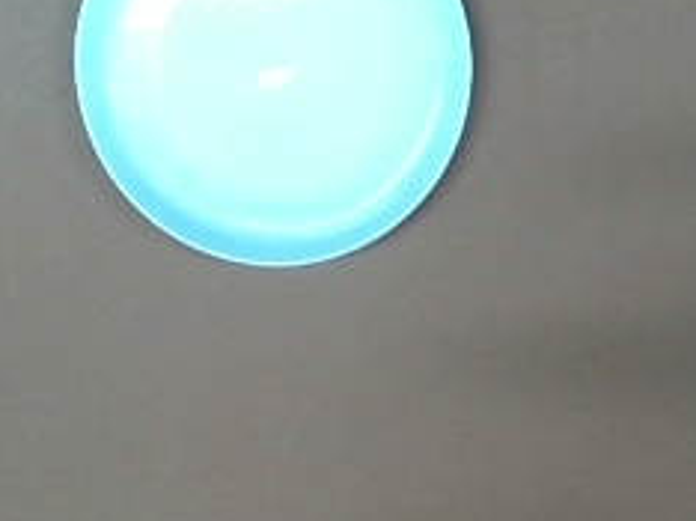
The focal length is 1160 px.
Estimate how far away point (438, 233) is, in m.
0.571
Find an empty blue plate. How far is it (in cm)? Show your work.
Position in the image: (275, 61)
Endpoints: (75, 64), (474, 64)
Size in the image = 474 - 75 = 399 px
True size ~ 18.8 cm
Depth = focal length * true size / size in the image = 1160 * 18.8 / 399 = 54.7 cm
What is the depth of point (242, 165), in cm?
56.1
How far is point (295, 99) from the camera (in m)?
0.554
